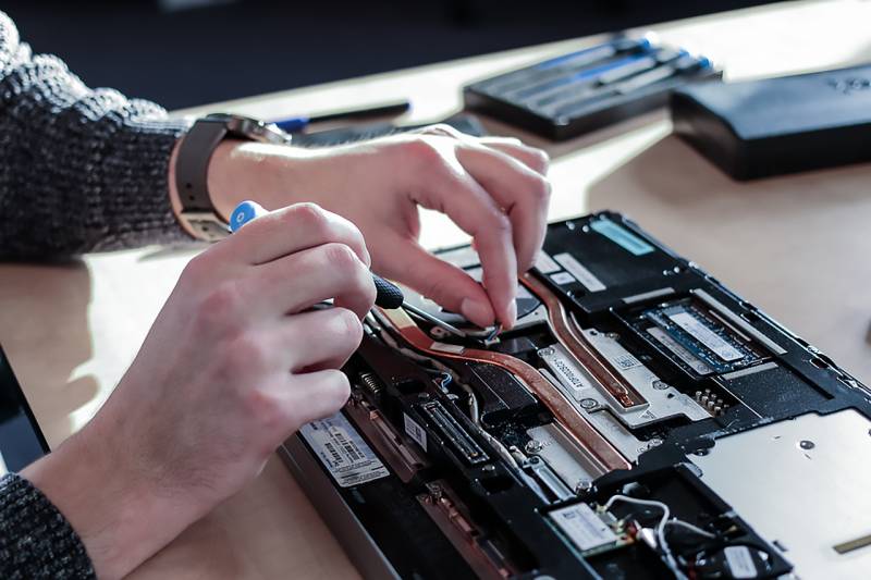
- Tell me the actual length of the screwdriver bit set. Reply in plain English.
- Judging from the image, the screwdriver bit set is about 16.1 centimeters long.
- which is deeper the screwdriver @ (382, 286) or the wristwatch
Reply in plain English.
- Of the screwdriver @ (382, 286) and the wristwatch, the more remote from the camera is the wristwatch.
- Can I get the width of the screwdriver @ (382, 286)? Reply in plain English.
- The span of the screwdriver @ (382, 286) from edge to edge is 1.4 centimeters.
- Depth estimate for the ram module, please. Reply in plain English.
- Looking through the camera, the ram module is about 76.3 centimeters away.
